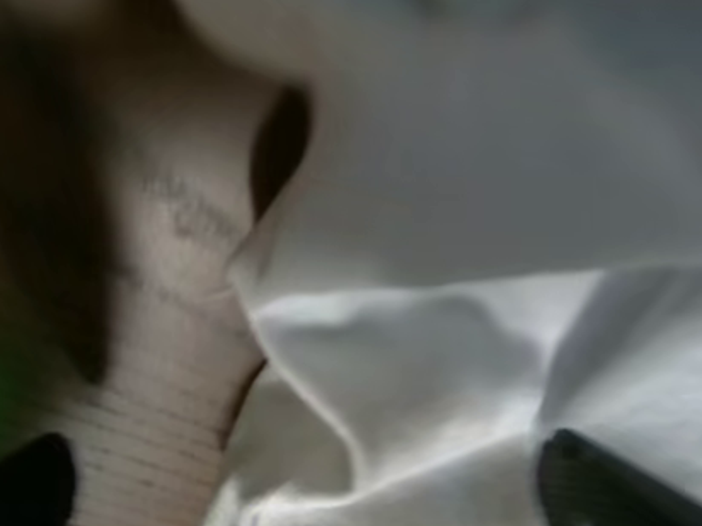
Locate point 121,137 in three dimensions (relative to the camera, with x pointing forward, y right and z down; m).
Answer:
(0.068, -0.029, -0.016)

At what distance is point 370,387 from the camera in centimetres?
8.1

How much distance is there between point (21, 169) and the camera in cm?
6.9

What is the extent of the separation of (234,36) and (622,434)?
0.094 metres

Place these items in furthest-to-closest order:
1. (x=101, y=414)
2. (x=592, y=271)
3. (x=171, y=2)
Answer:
(x=101, y=414)
(x=592, y=271)
(x=171, y=2)

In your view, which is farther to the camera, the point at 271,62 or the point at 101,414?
the point at 101,414

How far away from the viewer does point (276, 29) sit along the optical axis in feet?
0.204

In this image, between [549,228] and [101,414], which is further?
[101,414]

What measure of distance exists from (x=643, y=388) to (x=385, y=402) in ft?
0.149

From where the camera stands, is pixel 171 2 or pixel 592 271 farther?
pixel 592 271

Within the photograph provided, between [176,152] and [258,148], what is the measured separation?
11 mm

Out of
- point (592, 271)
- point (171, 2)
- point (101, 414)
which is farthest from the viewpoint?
point (101, 414)

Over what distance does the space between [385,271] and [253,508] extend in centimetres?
4.9

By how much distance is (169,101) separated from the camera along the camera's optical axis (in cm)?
6.6

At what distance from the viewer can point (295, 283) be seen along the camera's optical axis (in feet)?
0.239

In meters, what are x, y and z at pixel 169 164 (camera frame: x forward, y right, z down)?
(0.071, -0.024, -0.013)

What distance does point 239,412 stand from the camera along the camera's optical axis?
10.3cm

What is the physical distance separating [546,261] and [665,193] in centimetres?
1.8

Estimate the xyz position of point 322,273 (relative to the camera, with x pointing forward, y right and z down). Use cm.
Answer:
(7.3, -0.4, 0.1)

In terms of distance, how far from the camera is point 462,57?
0.209 feet

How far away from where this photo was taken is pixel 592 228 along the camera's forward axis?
3.04 inches

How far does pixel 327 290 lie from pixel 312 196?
13 mm

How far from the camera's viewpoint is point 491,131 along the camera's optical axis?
0.229 ft
